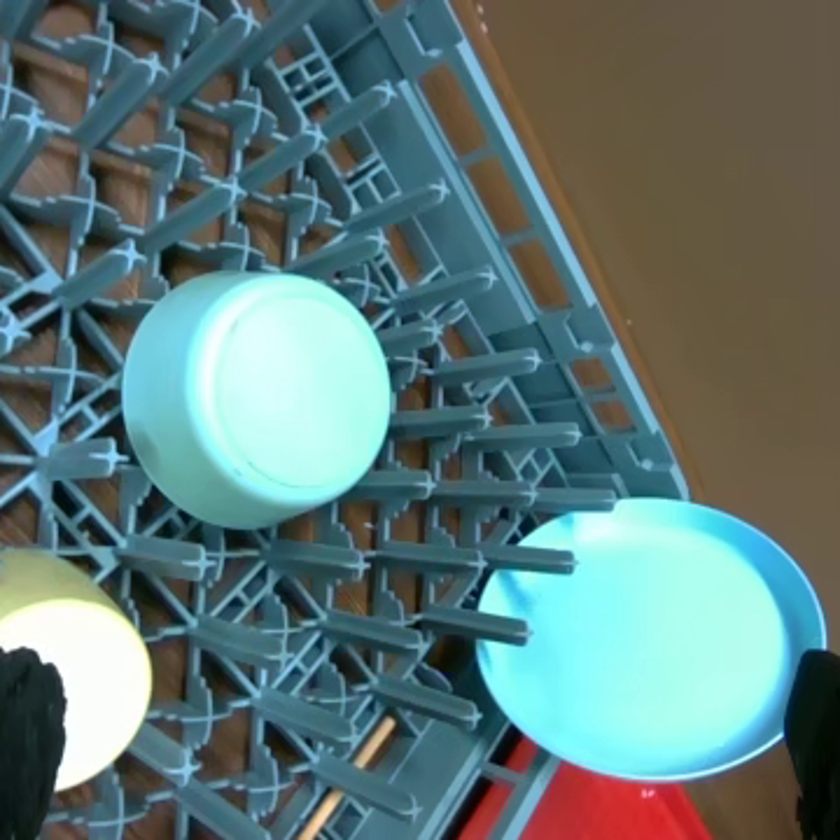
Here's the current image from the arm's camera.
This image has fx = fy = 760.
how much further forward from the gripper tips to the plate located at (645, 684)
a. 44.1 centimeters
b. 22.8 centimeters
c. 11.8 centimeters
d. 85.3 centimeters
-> b.
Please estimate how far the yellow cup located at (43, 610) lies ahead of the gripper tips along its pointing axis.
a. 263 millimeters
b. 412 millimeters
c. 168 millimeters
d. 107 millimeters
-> d.
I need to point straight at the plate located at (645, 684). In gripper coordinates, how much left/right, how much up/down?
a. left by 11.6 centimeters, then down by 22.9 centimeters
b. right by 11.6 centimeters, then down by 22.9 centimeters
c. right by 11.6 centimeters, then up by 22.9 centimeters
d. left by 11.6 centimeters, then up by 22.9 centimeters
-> b.
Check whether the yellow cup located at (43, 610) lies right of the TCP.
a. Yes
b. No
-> b.
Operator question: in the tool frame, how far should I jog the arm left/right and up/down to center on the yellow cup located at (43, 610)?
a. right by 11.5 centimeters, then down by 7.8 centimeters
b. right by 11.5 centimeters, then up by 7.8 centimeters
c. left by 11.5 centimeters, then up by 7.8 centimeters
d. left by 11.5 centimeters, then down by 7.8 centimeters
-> d.
